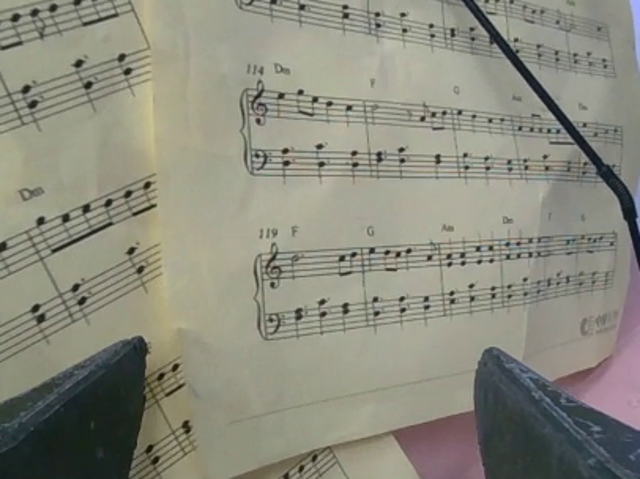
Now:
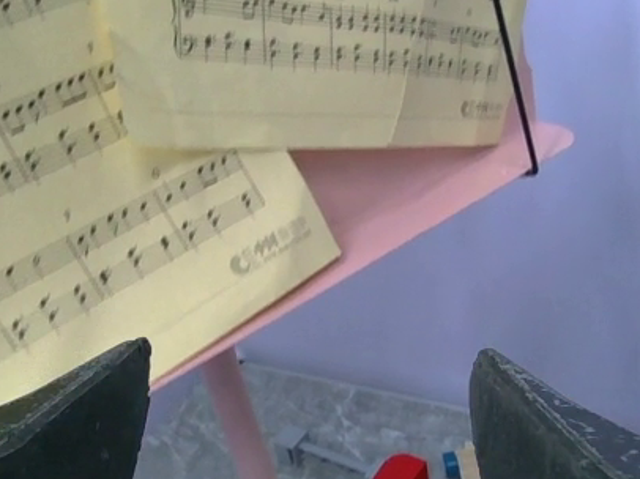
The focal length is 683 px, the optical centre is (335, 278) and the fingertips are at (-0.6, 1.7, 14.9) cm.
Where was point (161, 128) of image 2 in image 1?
[243, 437]
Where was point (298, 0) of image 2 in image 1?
[402, 244]
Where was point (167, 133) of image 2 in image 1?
[251, 442]
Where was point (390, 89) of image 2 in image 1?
[510, 326]
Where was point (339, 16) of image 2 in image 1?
[449, 253]
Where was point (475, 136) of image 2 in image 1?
[596, 355]
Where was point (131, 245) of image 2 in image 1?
out of view
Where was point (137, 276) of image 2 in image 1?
out of view
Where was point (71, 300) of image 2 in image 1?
out of view
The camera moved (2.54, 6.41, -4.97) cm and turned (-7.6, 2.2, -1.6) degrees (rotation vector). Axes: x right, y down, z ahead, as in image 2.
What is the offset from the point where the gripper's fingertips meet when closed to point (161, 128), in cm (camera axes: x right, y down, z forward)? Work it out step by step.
Match in image 1: (243, 437)
Lens distortion: small
Without the rotation = (243, 437) rotated by (7.6, -2.2, 1.6) degrees = (215, 342)
Disparity in y = 342 - 128 = 214 px
Pixels from centre = 342 - 278 = 64 px
Depth = (focal length * move down - pixels from centre * move ahead) / disparity = (683 * 6.41 - 64 * (-4.97)) / 214 = (4378.03 - (-318.08)) / 214 = 4696.11 / 214 = 21.9 cm
Right of the camera = (x - centre x) * depth / focal length = (161 - 335) * 21.9 / 683 = -5.6 cm
Down from the camera = (y - centre y) * depth / focal length = (128 - 278) * 21.9 / 683 = -4.8 cm
Offset = (right, down, depth) - fingertips = (-5.6, -4.8, 21.9) - (-0.6, 1.7, 14.9) = (-5.0, -6.5, 7.0) cm
If I closed now, would that point be between the fingertips? no
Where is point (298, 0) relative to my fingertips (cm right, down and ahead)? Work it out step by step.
Match in image 1: (402, 244)
Lens distortion: small
Without the rotation = (402, 244) rotated by (7.6, -2.2, 1.6) degrees = (379, 154)
Disparity in y = 154 - 0 = 154 px
Pixels from centre = 154 - 278 = -124 px
Depth = (focal length * move down - pixels from centre * move ahead) / disparity = (683 * 6.41 - (-124) * (-4.97)) / 154 = (4378.03 - 616.28) / 154 = 3761.75 / 154 = 24.4 cm
Right of the camera = (x - centre x) * depth / focal length = (298 - 335) * 24.4 / 683 = -1.3 cm
Down from the camera = (y - centre y) * depth / focal length = (0 - 278) * 24.4 / 683 = -9.9 cm
Offset = (right, down, depth) - fingertips = (-1.3, -9.9, 24.4) - (-0.6, 1.7, 14.9) = (-0.7, -11.6, 9.5) cm
If I closed now, would that point be between the fingertips? no
